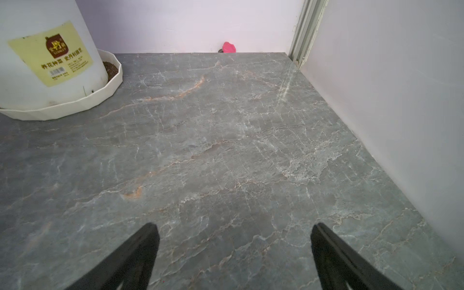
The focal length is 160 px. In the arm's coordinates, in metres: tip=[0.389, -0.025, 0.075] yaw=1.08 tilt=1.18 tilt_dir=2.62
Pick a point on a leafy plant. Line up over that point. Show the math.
Leafy plant: at (47, 58)
Spot straight below the gripper: (228, 253)
Gap right in the picture ≈ -0.214 m
Gap up in the picture ≈ 0.158 m
Picture right, in the arm's axes = (cos(yaw), sin(yaw)) = (cos(1.08), sin(1.08)) = (0.471, 0.882)
Picture up, in the arm's axes = (-sin(yaw), cos(yaw)) = (-0.882, 0.471)
Move = gap right * picture right + gap up * picture up = -0.214 * (0.471, 0.882) + 0.158 * (-0.882, 0.471) = (-0.240, -0.114) m
Target = tip + move = (0.389, -0.025) + (-0.240, -0.114) = (0.149, -0.139) m
Distance to move = sqrt((-0.240)^2 + (-0.114)^2) = 0.266 m
Already lined up (within 0.02 m)? 0.266 >= 0.02, so no
